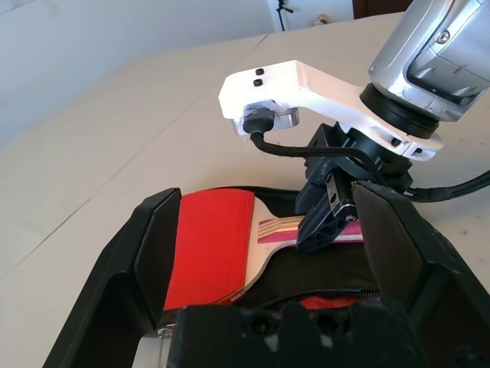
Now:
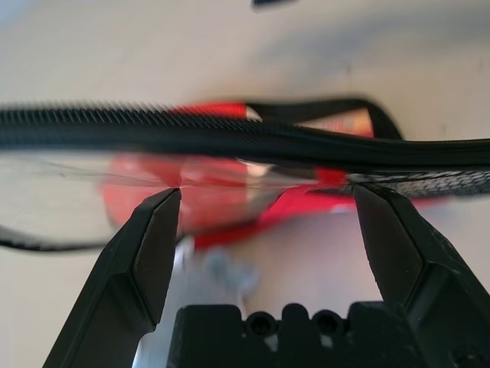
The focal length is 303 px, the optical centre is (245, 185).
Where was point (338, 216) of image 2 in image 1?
hidden
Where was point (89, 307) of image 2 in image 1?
on the gripper
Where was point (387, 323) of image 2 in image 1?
on the gripper
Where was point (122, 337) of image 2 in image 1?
on the gripper
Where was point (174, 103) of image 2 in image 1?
[193, 174]
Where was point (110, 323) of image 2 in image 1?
on the gripper
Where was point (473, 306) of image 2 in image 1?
on the gripper
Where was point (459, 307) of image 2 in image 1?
on the gripper
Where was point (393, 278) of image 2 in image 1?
on the gripper
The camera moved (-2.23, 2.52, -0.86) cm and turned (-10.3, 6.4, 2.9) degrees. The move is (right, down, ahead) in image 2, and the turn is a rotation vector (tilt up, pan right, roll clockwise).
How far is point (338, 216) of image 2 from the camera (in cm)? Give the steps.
Same point in image 1: hidden, so can't triangulate
Depth by eye ≈ 22.9 cm
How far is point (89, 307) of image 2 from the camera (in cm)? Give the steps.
Same point in image 1: it moves with the camera, so can't triangulate
Depth by eye ≈ 6.6 cm
